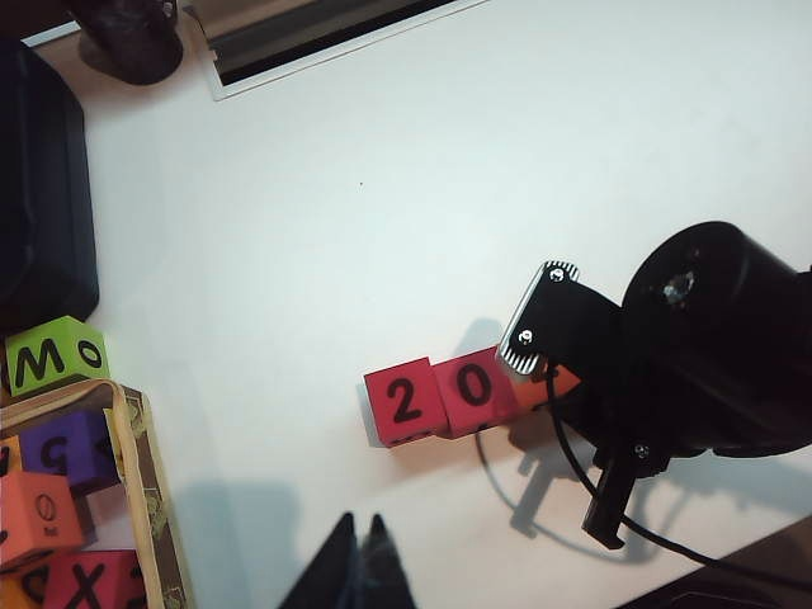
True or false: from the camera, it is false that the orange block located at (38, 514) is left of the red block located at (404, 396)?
False
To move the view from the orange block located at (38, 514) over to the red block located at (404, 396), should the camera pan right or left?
Right
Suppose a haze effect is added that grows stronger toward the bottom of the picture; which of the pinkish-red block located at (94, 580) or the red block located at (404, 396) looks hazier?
The pinkish-red block
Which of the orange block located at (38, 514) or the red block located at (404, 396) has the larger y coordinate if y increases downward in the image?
The orange block
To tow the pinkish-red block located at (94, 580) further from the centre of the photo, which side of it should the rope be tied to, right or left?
Left
